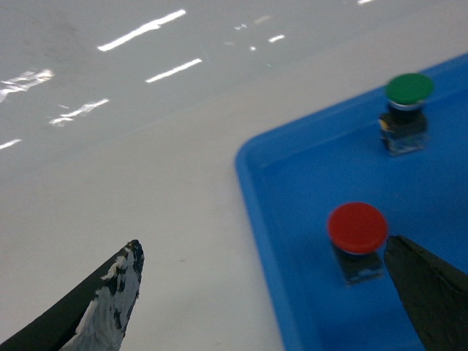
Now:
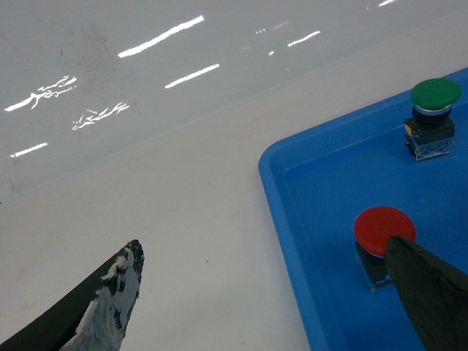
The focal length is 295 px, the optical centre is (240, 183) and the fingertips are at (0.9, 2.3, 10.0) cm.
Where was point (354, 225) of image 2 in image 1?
[328, 222]
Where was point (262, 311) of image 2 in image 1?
[237, 311]
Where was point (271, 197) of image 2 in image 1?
[247, 194]
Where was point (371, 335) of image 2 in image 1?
[345, 332]
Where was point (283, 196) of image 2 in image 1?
[259, 192]
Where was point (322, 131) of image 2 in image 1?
[300, 126]
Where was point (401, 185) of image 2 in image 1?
[376, 180]
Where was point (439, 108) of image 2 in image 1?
[412, 103]
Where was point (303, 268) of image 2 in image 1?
[278, 266]
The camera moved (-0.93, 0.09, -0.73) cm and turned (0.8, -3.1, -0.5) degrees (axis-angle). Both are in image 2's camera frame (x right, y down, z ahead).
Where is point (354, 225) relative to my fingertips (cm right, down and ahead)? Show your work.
Match in image 1: (328, 222)
Lens distortion: small
With the camera's turn undone = (328, 222) rotated by (-0.8, 3.1, 0.5) degrees = (346, 228)
Parallax in x = 346 - 354 = -8 px, too small to triangulate
Depth by eye ~ 20.5 cm
Right of the camera = (x - centre x) * depth / focal length = (354 - 240) * 20.5 / 295 = 7.9 cm
Down from the camera = (y - centre y) * depth / focal length = (225 - 183) * 20.5 / 295 = 2.9 cm
Offset = (right, down, depth) - fingertips = (7.9, 2.9, 20.5) - (0.9, 2.3, 10.0) = (7.0, 0.6, 10.5) cm
Is that point where the fingertips would close? no
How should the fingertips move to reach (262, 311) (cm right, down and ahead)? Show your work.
Match in image 1: (237, 311)
Lens distortion: small
With the camera's turn undone = (237, 311) rotated by (-0.8, 3.1, 0.5) degrees = (252, 316)
Parallax in x = 252 - 262 = -10 px
Pixels from centre = 252 - 240 = 12 px
Depth = (focal length * move right - pixels from centre * move ahead) / parallax = (295 * (-0.93) - 12 * (-0.73)) / (-10) = (-274.35 - (-8.76)) / (-10) = -265.59 / (-10) = 26.6 cm
Right of the camera = (x - centre x) * depth / focal length = (262 - 240) * 26.6 / 295 = 2.0 cm
Down from the camera = (y - centre y) * depth / focal length = (311 - 183) * 26.6 / 295 = 11.5 cm
Offset = (right, down, depth) - fingertips = (2.0, 11.5, 26.6) - (0.9, 2.3, 10.0) = (1.1, 9.2, 16.6) cm
Is that point where the fingertips would close? no
